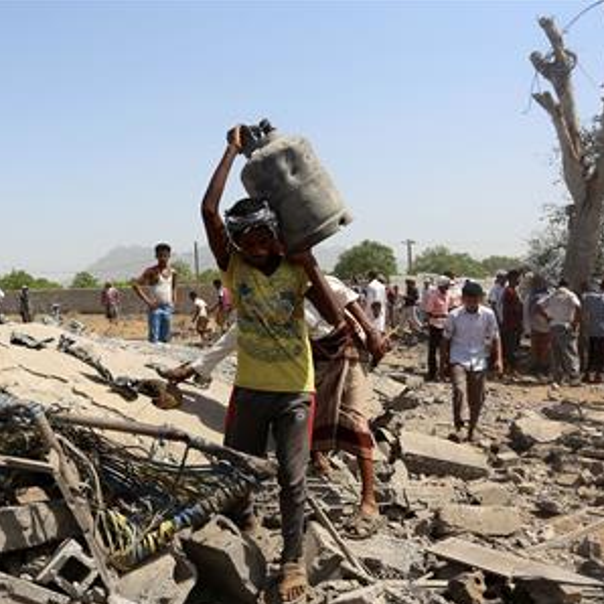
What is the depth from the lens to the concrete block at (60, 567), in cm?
352.5
